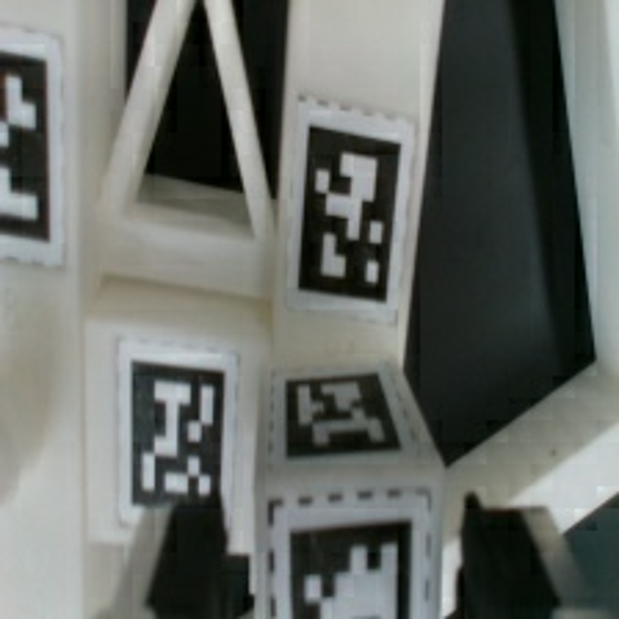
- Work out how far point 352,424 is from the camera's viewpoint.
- ~82 mm.
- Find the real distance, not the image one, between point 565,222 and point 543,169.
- ~19 mm.
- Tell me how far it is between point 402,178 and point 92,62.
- ~67 mm.
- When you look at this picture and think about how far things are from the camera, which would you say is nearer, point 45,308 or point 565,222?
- Point 45,308.
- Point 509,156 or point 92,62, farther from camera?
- Point 509,156.
